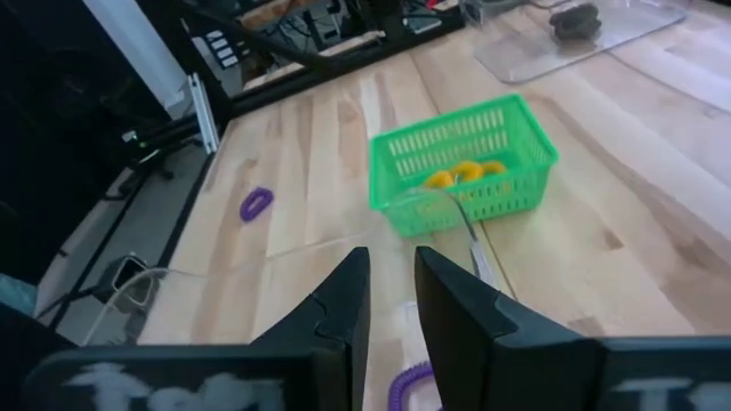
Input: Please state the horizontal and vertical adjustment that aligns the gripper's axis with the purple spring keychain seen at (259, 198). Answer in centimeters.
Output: Left: 14.9 cm, down: 11.1 cm
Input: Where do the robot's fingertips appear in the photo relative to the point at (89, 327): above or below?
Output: Above
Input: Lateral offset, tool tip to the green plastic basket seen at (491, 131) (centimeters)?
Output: Right: 11.8 cm
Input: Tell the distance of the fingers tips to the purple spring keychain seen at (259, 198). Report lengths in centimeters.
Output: 41.0 cm
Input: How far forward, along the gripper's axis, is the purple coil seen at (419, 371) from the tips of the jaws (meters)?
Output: 0.103 m
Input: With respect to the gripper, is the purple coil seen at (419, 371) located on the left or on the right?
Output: Right
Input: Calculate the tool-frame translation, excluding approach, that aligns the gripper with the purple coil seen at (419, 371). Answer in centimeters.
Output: Right: 2.8 cm, down: 14.3 cm
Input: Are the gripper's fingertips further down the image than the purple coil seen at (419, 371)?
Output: No
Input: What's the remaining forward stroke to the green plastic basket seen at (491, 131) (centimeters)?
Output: 28.3 cm
